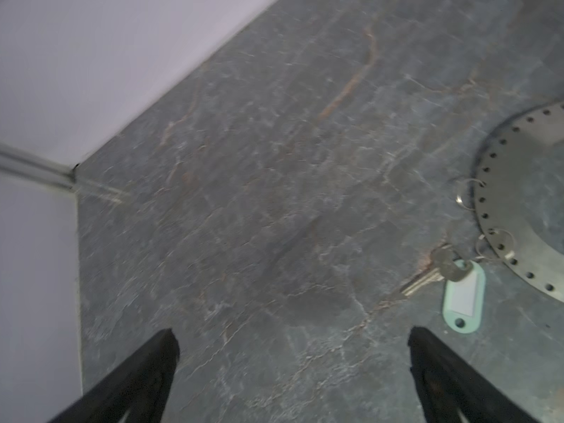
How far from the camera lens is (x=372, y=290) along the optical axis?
0.654ft

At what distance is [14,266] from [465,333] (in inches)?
22.51

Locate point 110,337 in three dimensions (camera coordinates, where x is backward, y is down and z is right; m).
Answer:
(-0.306, 0.149, -0.216)

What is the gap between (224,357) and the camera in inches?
9.40

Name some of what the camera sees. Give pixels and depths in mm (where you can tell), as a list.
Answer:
- pale green tag (465, 293): 174 mm
- key ring (516, 165)

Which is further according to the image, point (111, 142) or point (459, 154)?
point (111, 142)

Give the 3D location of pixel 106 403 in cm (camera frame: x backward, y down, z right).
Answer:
(-6.4, 4.7, -4.6)

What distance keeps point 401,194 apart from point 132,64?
1.374ft

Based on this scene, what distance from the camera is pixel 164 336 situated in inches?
3.54

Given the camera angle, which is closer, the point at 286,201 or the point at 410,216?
the point at 410,216

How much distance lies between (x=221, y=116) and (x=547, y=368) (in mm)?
370

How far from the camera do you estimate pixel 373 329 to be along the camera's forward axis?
0.632 feet

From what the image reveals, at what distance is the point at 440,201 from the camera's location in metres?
0.19

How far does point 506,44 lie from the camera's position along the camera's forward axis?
0.20 m

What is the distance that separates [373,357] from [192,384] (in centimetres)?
18.2

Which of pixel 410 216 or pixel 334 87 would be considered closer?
pixel 410 216

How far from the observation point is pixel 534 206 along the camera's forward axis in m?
0.17

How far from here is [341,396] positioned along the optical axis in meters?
0.19
